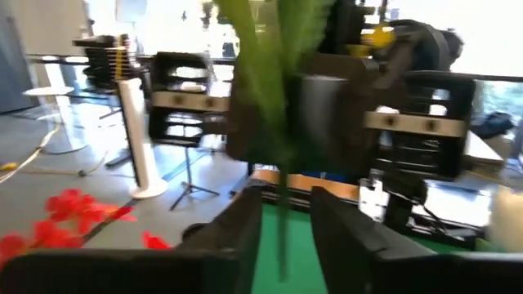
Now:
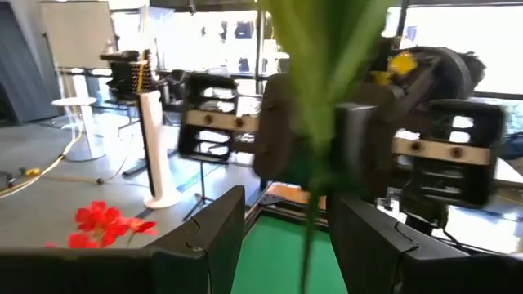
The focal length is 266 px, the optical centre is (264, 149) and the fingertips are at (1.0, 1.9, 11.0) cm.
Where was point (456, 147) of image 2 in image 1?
[431, 120]
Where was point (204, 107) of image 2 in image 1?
[173, 88]
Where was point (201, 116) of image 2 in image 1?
[169, 97]
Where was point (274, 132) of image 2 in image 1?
[243, 111]
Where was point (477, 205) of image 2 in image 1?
[450, 177]
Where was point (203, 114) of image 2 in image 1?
[171, 95]
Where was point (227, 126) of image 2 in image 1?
[197, 106]
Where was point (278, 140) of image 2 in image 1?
[248, 119]
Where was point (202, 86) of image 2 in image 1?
[170, 66]
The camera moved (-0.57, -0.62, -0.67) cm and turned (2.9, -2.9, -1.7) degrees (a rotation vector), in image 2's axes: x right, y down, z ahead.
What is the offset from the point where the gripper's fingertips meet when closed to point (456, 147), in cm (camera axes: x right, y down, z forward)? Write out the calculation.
In image 1: (431, 120)
Lens distortion: small
Corrected for the turn = (431, 120) rotated by (-2.9, 2.9, 1.7) degrees = (450, 138)
Parallax in y = 138 − 147 = -9 px, too small to triangulate
Depth ≈ 13.9 cm
Right of the camera ≈ 10.2 cm
Down from the camera ≈ -0.1 cm
Offset = (right, down, depth) − fingertips = (10.2, -0.1, 13.9) − (1.0, 1.9, 11.0) = (9.2, -2.0, 2.9) cm
Would closing now pinch that exact spot? no
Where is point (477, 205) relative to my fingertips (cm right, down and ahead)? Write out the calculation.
In image 1: (450, 177)
Lens distortion: small
Corrected for the turn = (450, 177) rotated by (-2.9, 2.9, 1.7) degrees = (471, 198)
Parallax in y = 198 − 205 = -7 px, too small to triangulate
Depth ≈ 13.9 cm
Right of the camera ≈ 11.3 cm
Down from the camera ≈ 3.0 cm
Offset = (right, down, depth) − fingertips = (11.3, 3.0, 13.9) − (1.0, 1.9, 11.0) = (10.3, 1.1, 2.9) cm
Would closing now pinch that exact spot? no
